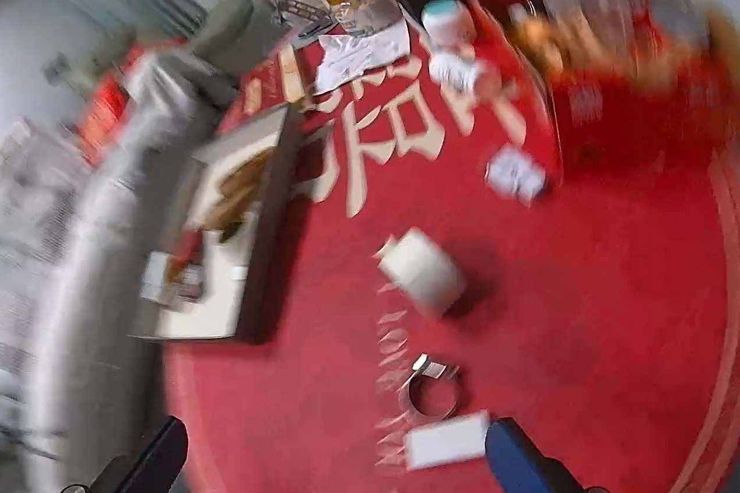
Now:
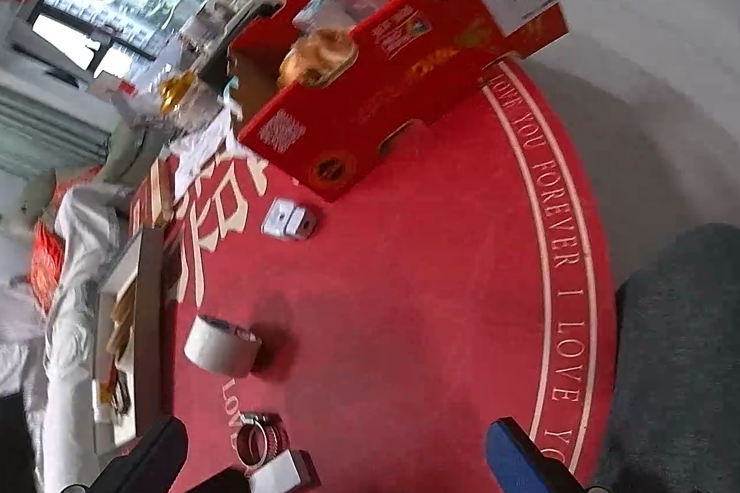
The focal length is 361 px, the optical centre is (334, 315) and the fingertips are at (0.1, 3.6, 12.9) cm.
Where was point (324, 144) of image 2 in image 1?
[599, 134]
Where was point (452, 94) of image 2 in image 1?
[690, 157]
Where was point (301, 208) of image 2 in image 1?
[540, 174]
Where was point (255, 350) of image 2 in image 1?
[459, 293]
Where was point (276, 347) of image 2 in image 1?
[475, 298]
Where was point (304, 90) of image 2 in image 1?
[627, 88]
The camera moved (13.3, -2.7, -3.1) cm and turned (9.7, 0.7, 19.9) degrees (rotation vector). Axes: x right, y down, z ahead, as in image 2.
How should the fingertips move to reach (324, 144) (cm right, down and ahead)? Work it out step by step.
Match in image 1: (599, 134)
Lens distortion: too large to triangulate
Estimated depth ≈ 21.8 cm
Right of the camera ≈ -0.7 cm
Down from the camera ≈ -11.3 cm
From the fingertips = (right, down, depth) - fingertips = (-0.7, -11.3, 21.8) - (0.1, 3.6, 12.9) = (-0.8, -14.9, 8.9) cm
Between the fingers? no
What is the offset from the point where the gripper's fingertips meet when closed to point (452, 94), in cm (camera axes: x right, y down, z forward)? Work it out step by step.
Match in image 1: (690, 157)
Lens distortion: too large to triangulate
Estimated depth ≈ 20.3 cm
Right of the camera ≈ 8.1 cm
Down from the camera ≈ -15.1 cm
From the fingertips = (right, down, depth) - fingertips = (8.1, -15.1, 20.3) - (0.1, 3.6, 12.9) = (8.0, -18.7, 7.4) cm
Between the fingers? no
